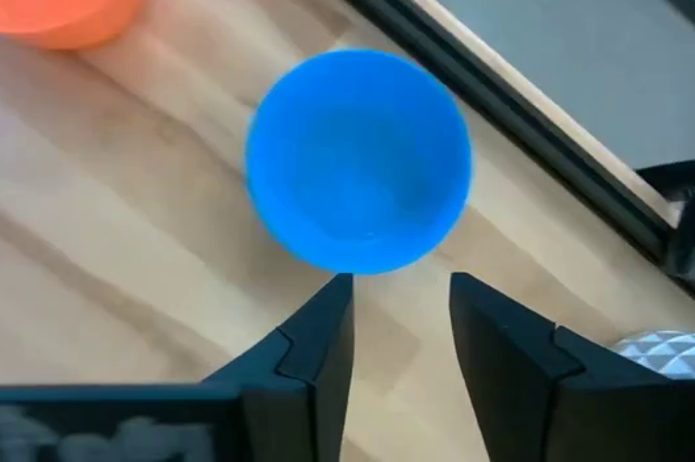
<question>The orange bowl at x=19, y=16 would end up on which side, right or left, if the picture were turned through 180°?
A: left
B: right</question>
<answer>B</answer>
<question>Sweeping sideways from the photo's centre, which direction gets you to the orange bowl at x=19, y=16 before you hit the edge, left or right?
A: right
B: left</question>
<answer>B</answer>
